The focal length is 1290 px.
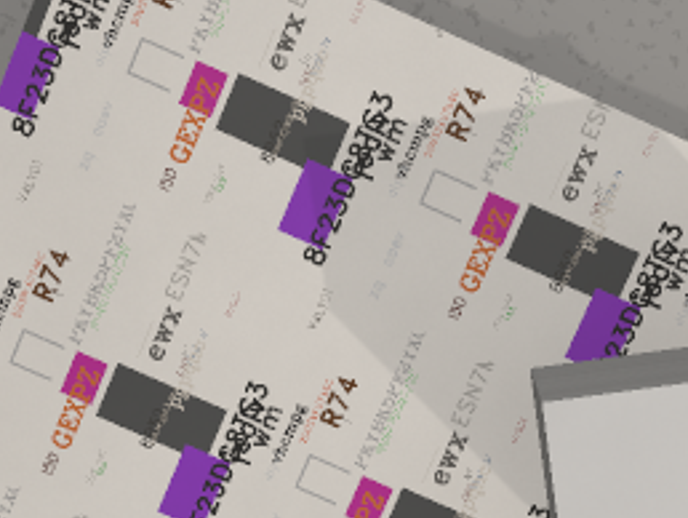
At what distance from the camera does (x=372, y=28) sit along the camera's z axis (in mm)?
251

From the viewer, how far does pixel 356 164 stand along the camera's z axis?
0.253 m

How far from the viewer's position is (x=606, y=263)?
0.249 m

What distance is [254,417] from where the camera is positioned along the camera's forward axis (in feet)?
0.844

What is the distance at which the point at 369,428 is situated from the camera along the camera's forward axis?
0.837 ft

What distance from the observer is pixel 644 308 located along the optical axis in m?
0.249

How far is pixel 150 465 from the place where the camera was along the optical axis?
260 millimetres

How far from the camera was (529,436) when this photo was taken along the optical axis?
0.252 metres
